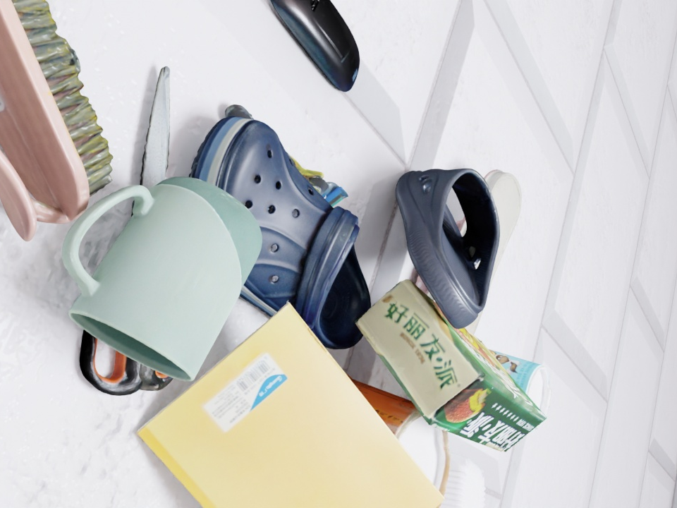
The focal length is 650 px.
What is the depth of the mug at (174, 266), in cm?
39.5
